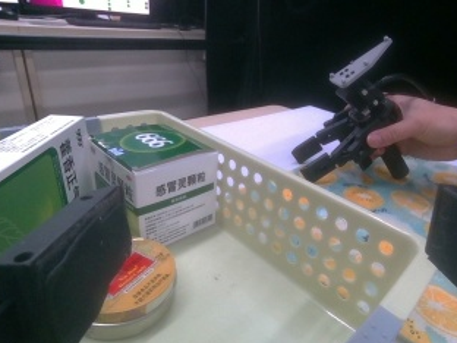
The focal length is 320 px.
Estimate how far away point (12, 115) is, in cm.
128.1
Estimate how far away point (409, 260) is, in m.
0.169
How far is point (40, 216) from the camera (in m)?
0.209
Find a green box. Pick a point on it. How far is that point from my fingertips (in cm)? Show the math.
Where the fingertips would meet: at (273, 197), depth ≈ 11.4 cm
Green box: at (148, 159), depth ≈ 23.9 cm
Forward = object depth - fingertip depth = 23.9 - 11.4 = 12.5 cm
Right of the fingertips ≈ -8.3 cm
Down from the fingertips ≈ -2.0 cm
Total distance = sqrt(forward^2 + right^2 + down^2) = sqrt(12.5^2 + (-8.3)^2 + (-2.0)^2) = 15.1 cm
